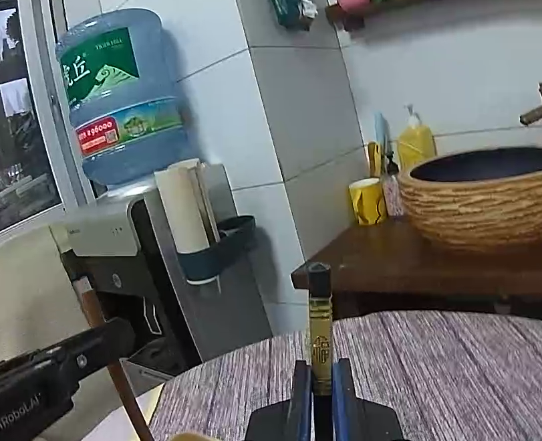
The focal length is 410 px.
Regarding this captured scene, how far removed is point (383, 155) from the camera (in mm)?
1056

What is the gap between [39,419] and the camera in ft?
0.318

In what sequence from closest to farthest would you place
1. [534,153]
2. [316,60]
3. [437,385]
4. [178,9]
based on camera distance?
[437,385] < [534,153] < [178,9] < [316,60]

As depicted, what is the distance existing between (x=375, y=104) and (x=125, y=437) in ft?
3.268

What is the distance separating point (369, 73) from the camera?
3.495ft

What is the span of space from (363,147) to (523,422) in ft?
3.050

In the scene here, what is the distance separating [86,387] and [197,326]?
15.45 inches

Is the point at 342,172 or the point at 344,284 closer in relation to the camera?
the point at 344,284

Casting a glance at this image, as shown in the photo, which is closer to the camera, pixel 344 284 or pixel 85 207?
pixel 344 284

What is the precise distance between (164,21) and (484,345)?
95.6 cm

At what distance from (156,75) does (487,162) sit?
76.5 centimetres

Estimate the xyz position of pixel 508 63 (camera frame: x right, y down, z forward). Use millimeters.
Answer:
(561, -403, 831)

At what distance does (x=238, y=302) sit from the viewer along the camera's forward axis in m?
0.960

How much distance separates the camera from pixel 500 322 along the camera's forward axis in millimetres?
462

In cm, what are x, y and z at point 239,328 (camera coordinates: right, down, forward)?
(-7.8, 25.4, 95.8)

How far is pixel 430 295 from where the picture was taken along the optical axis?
0.700 meters

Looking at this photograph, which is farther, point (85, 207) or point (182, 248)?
point (85, 207)

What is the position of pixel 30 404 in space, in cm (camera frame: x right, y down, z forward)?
(-7.2, 5.0, 9.6)

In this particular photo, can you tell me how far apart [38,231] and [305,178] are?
0.669 m

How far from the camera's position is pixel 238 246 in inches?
33.06

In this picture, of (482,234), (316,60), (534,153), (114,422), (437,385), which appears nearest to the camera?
(437,385)

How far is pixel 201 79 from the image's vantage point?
0.902 meters

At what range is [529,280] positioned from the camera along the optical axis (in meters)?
0.547
